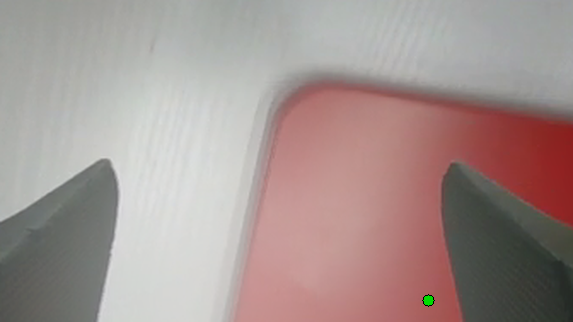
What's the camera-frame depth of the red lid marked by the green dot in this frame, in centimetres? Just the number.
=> 30.4
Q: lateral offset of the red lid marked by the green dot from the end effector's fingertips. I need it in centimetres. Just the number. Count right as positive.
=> +6.5
